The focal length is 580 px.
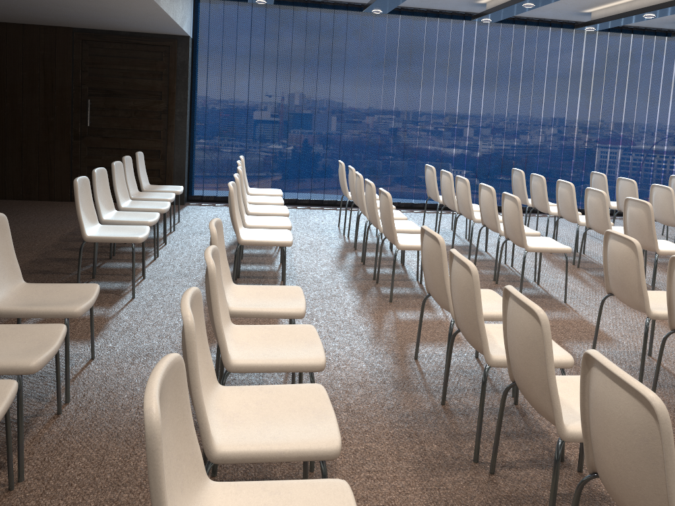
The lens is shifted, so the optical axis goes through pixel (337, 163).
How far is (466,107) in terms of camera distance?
362 inches

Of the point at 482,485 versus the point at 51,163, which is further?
the point at 51,163

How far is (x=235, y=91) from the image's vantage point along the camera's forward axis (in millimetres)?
8645

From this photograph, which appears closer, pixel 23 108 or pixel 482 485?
pixel 482 485

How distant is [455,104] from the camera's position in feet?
30.1

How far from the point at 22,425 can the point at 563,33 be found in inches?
356

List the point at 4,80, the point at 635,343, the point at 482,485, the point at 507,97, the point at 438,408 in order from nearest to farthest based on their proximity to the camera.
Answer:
the point at 482,485 → the point at 438,408 → the point at 635,343 → the point at 4,80 → the point at 507,97

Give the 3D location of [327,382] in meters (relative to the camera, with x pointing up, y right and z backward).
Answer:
(-1.25, -0.06, -3.29)

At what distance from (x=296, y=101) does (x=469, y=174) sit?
3008 millimetres

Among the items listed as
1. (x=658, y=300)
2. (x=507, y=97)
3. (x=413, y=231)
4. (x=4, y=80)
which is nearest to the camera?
(x=658, y=300)

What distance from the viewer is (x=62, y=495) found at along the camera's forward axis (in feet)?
7.37

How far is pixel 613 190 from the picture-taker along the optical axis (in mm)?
9699

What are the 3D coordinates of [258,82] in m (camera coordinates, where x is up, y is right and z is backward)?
(1.22, -1.19, -8.70)

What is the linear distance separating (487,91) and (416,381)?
21.6 feet

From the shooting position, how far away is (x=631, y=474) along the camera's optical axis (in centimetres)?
153

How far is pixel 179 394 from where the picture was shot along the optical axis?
1550mm

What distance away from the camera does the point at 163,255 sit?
575 cm

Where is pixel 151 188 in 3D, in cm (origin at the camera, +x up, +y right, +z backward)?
(-30, -225, -702)

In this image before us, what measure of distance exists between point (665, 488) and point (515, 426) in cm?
158

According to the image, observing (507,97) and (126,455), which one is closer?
(126,455)

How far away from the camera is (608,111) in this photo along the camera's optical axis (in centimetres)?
952

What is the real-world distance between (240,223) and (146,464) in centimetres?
262

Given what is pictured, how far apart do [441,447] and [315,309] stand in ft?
6.18
